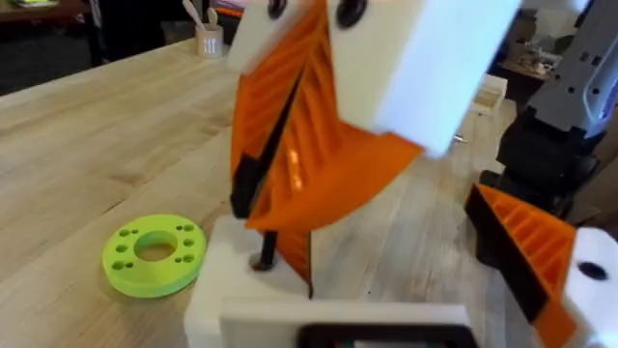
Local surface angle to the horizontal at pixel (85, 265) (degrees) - 0°
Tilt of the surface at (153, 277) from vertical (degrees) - 87°
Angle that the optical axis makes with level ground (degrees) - 36°
